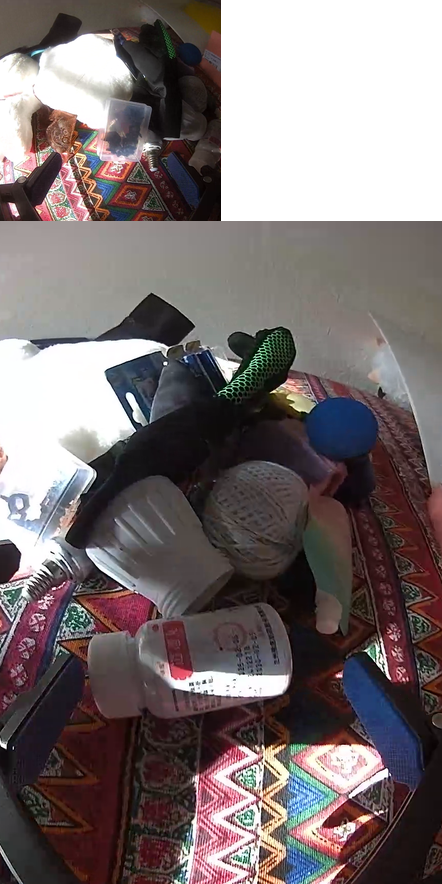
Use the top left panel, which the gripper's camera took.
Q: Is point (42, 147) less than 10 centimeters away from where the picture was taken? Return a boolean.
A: False
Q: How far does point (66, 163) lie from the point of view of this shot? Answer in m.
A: I'd estimate 0.155 meters.
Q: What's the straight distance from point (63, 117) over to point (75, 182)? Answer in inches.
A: roughly 4.3 inches
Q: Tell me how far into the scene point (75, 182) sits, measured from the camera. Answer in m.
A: Close to 0.137 meters.
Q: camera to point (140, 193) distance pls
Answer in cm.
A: About 11.5 centimeters from the camera.
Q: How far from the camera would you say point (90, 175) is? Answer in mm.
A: Estimated at 142 millimeters.
